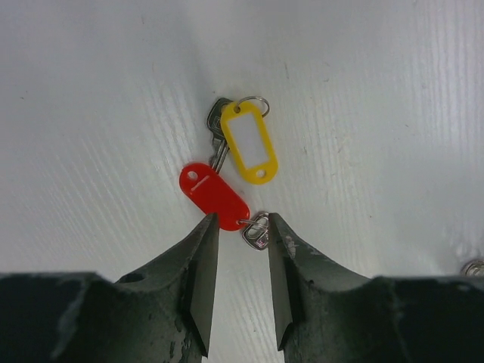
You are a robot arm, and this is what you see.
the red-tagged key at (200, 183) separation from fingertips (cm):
3.4
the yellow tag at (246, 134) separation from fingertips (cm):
4.5
